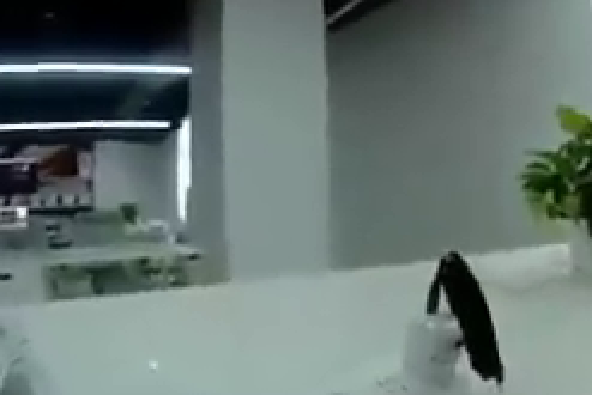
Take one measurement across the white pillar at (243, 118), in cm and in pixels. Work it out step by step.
True size ~ 85.3 cm
Edges: (192, 118), (327, 118)
Apparent size = 327 - 192 = 135 px
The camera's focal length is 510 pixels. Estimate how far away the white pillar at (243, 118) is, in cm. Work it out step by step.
Depth = focal length * true size / apparent size = 510 * 85.3 / 135 = 322.2 cm
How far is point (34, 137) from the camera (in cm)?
426.0
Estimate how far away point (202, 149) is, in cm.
308.1
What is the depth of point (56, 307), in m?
0.88
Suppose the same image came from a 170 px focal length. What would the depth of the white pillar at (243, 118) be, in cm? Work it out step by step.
Depth = focal length * true size / apparent size = 170 * 85.3 / 135 = 107.4 cm
